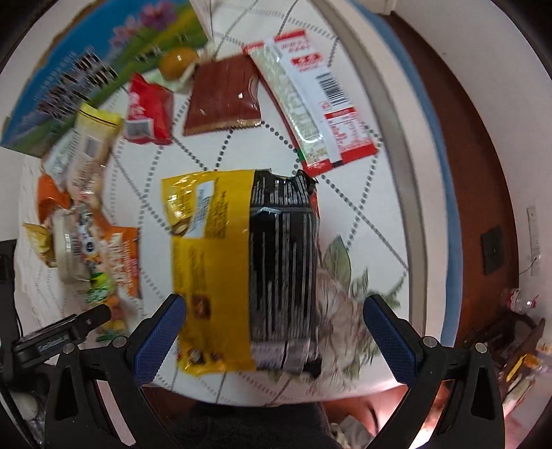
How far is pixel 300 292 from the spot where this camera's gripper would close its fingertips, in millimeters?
37

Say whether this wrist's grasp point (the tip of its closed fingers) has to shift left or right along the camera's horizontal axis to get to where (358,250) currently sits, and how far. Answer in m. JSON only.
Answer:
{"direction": "right", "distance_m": 0.072}

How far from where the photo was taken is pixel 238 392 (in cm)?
20.5

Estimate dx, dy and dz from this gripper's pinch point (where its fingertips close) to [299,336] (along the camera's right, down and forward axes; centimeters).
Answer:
(1.8, 5.0, 3.3)

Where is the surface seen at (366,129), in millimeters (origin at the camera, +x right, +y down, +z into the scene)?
(78, -89, 159)

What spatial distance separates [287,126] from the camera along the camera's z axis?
165mm

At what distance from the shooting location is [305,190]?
0.167 m

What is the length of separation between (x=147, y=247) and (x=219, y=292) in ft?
0.311

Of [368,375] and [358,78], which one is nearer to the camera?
[358,78]

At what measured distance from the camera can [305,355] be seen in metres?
0.167

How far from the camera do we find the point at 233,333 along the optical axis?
0.528ft

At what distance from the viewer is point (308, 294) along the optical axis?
0.530 ft

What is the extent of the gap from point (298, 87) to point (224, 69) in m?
0.078

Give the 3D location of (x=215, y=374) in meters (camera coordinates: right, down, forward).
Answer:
(-0.071, 0.165, 0.203)

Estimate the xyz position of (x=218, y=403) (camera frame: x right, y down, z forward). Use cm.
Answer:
(-8.1, 23.9, 22.0)

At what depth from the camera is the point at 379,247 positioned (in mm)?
176

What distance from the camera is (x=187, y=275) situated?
0.166 m

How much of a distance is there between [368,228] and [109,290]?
294 millimetres

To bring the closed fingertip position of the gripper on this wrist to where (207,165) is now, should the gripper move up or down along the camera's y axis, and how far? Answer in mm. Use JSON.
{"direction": "up", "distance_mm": 95}

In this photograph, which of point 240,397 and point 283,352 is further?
point 240,397

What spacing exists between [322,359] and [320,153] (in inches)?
7.58

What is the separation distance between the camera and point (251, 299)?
15.8cm

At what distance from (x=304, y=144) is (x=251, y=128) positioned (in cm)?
4.8
